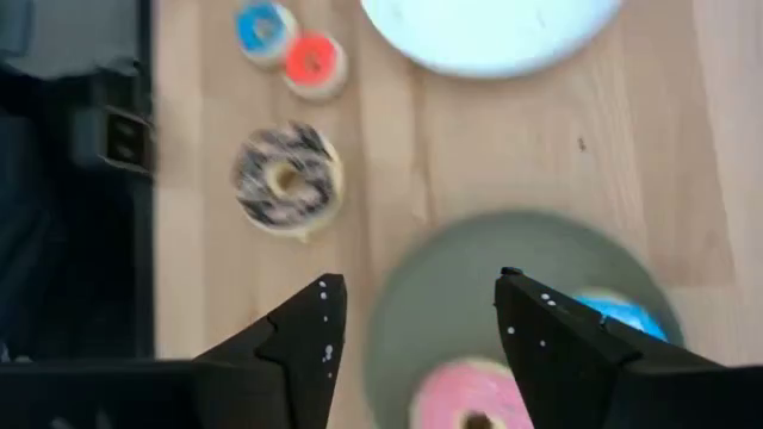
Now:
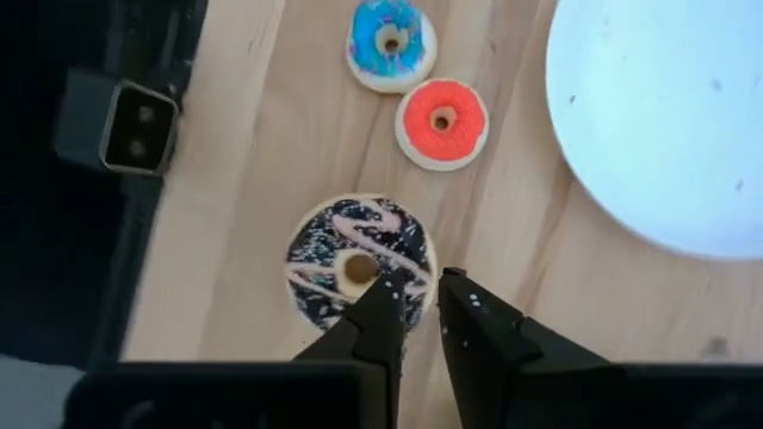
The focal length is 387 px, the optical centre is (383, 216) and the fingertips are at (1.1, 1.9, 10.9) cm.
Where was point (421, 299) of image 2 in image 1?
[329, 177]
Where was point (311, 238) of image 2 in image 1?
[246, 166]
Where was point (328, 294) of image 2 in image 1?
[267, 200]
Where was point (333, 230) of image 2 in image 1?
[258, 155]
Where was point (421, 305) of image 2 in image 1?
[332, 183]
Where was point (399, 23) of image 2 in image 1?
[266, 16]
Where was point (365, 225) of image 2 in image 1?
[278, 144]
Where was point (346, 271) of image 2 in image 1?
[277, 183]
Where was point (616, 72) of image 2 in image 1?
out of view
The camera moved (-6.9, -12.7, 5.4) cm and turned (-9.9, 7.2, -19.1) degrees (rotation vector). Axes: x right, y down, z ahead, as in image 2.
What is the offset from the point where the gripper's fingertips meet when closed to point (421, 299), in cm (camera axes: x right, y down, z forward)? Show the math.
In image 1: (329, 177)
Lens distortion: small
With the camera's turn undone = (329, 177) rotated by (9.9, -7.2, 19.1) degrees = (305, 82)
Parallax in y = 82 - 299 = -217 px
Pixels from centre = 82 - 216 = -134 px
Depth = (focal length × move down - pixels from centre × move ahead) / parallax = (387 × (-12.7) - (-134) × 5.4) / (-217) = (-4914.9 - (-723.6)) / (-217) = -4191.3 / (-217) = 19.3 cm
Right of the camera = (x - centre x) × depth / focal length = (421 - 383) × 19.3 / 387 = 1.9 cm
Down from the camera = (y - centre y) × depth / focal length = (299 - 216) × 19.3 / 387 = 4.1 cm
From the fingertips = (right, down, depth) - fingertips = (1.9, 4.1, 19.3) - (1.1, 1.9, 10.9) = (0.8, 2.2, 8.4) cm
Between the fingers? no
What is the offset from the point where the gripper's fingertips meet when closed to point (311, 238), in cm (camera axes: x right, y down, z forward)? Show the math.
In image 1: (246, 166)
Lens distortion: small
With the camera's turn undone = (246, 166) rotated by (9.9, -7.2, 19.1) degrees = (219, 36)
Parallax in y = 36 - 238 = -202 px
Pixels from centre = 36 - 216 = -180 px
Depth = (focal length × move down - pixels from centre × move ahead) / parallax = (387 × (-12.7) - (-180) × 5.4) / (-202) = (-4914.9 - (-972)) / (-202) = -3942.9 / (-202) = 19.5 cm
Right of the camera = (x - centre x) × depth / focal length = (311 - 383) × 19.5 / 387 = -3.6 cm
Down from the camera = (y - centre y) × depth / focal length = (238 - 216) × 19.5 / 387 = 1.1 cm
From the fingertips = (right, down, depth) - fingertips = (-3.6, 1.1, 19.5) - (1.1, 1.9, 10.9) = (-4.7, -0.8, 8.6) cm
Between the fingers? no
